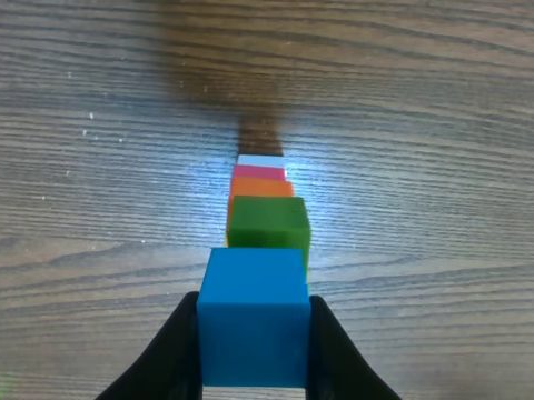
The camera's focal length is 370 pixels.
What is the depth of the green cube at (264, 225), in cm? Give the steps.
Physical span ≈ 2.6 cm
Edge pixels: (230, 219), (310, 235)
Span in the image = √((310 - 230)² + (235 - 219)²) = 82 px
Depth = focal length × physical span / span in the image = 370 × 2.6 / 82 = 11.7 cm
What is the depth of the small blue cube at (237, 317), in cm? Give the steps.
Physical span ≈ 2.5 cm
Edge pixels: (197, 317), (309, 317)
Span in the image = 309 - 197 = 112 px
Depth = focal length × physical span / span in the image = 370 × 2.5 / 112 = 8.3 cm
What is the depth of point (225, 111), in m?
0.20
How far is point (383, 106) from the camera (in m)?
0.20
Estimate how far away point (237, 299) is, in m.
0.08
